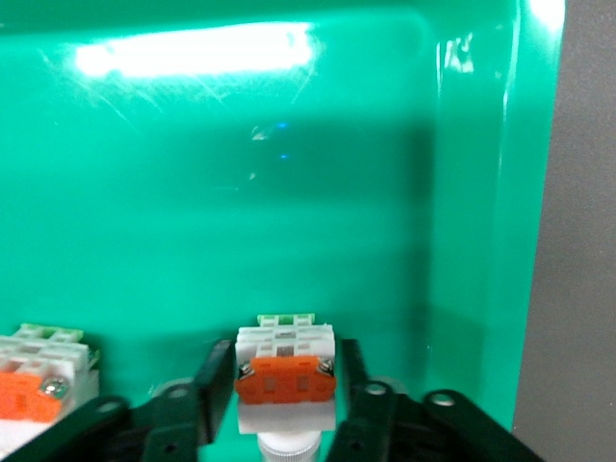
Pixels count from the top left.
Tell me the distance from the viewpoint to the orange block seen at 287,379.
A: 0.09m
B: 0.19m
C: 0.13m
C

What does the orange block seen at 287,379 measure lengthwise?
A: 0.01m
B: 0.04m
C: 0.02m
B

